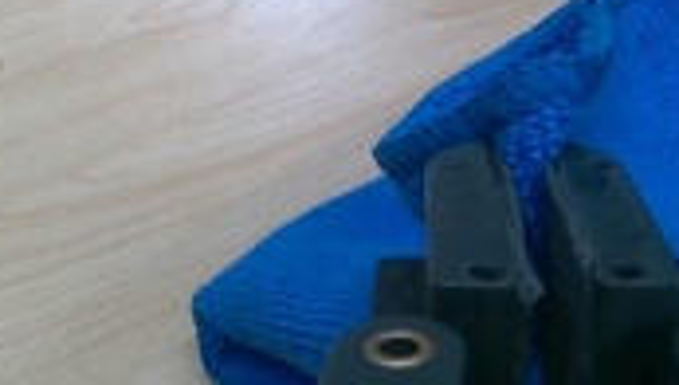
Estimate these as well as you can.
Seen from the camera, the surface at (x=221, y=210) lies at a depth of 21.8 centimeters.
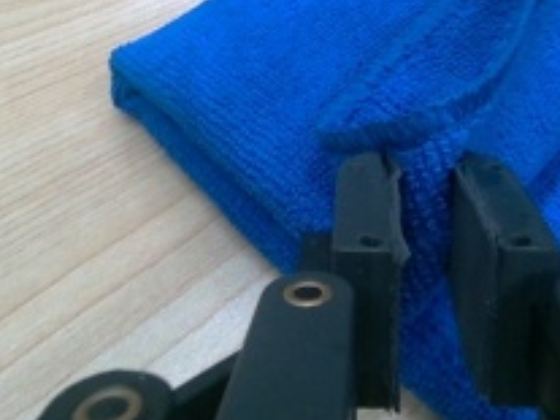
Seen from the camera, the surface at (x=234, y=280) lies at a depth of 14.3 centimeters.
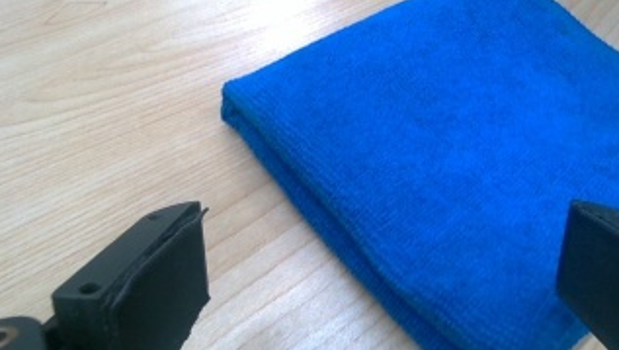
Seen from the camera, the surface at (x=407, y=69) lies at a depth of 16.9 centimeters.
